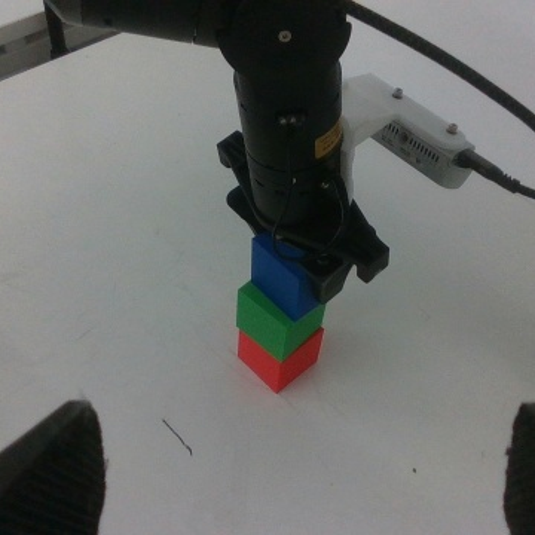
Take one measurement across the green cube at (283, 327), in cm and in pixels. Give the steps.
Real size ≈ 6.0 cm
Opposite edges: (236, 313), (310, 336)
Apparent size = √((310 - 236)² + (336 - 313)²) = 77 px
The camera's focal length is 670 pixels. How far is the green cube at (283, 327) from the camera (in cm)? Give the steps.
Depth = focal length × real size / apparent size = 670 × 6.0 / 77 = 52.2 cm
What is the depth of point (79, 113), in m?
0.743
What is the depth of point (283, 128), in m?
0.308
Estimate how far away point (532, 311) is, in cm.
63.6
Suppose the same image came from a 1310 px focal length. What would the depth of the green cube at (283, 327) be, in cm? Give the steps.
Depth = focal length × real size / apparent size = 1310 × 6.0 / 77 = 102.1 cm
